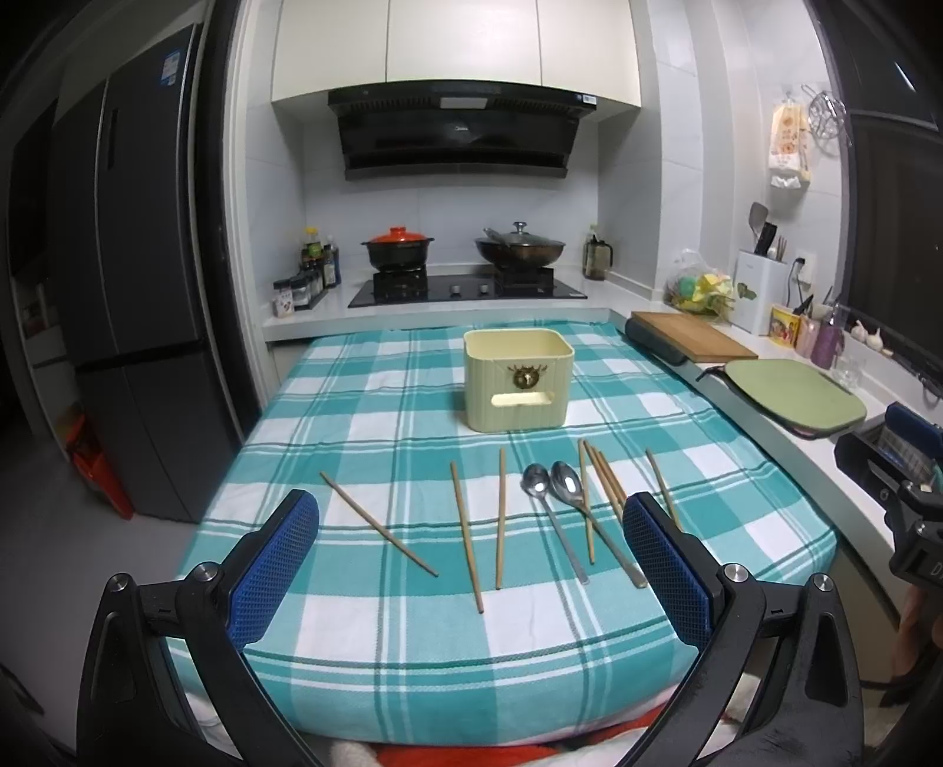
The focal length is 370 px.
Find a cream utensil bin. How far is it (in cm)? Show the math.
Position in the image: (518, 374)
Edges: (465, 381), (571, 378)
Apparent span = √((571 - 465)² + (381 - 378)²) = 106 px
Actual span ≈ 15.9 cm
Depth = focal length × actual span / apparent span = 370 × 15.9 / 106 = 55.5 cm
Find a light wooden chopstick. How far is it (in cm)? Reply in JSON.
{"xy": [499, 573], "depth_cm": 33.2}
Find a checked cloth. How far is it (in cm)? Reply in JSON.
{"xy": [381, 651], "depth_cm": 25.2}
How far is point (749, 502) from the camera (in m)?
0.38
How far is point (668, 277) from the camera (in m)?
1.08
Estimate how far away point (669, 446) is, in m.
0.51
